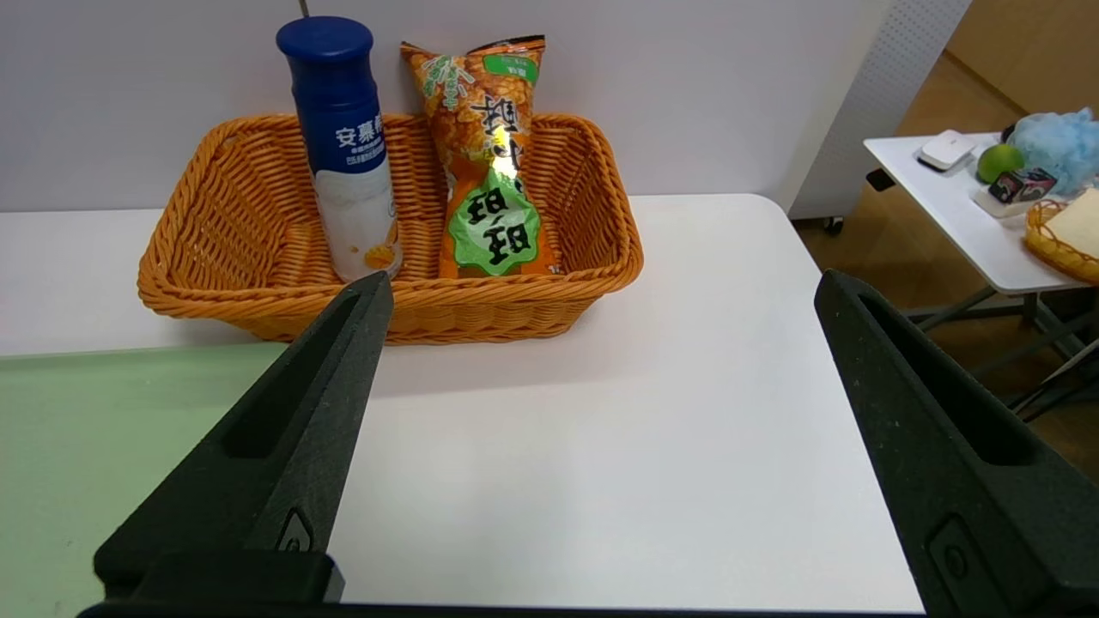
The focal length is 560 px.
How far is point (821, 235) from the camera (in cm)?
171.6
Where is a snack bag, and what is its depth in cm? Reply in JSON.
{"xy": [491, 163], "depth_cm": 36.6}
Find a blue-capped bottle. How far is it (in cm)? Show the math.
Location: (343, 154)
Edges: (308, 156), (384, 138)
Size in pixels = √((384 − 308)² + (156 − 138)²) = 78 px
Actual size ≈ 4.5 cm
Depth = focal length × actual size ÷ size in pixels = 560 × 4.5 ÷ 78 = 32.3 cm
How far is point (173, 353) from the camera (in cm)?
37.0
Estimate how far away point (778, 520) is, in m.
0.329
